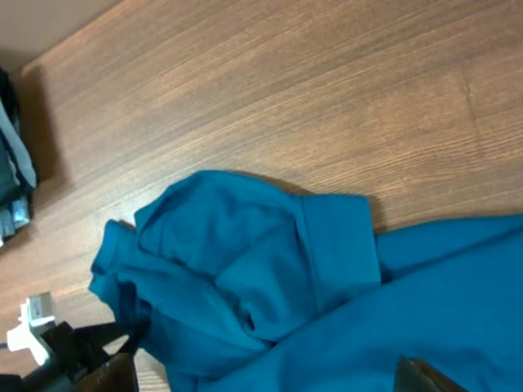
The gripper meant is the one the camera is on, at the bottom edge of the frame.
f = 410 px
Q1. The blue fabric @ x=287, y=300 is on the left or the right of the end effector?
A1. right

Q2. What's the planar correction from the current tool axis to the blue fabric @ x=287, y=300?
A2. right 12 mm / down 180 mm

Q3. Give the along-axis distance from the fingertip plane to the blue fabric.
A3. roughly 287 mm

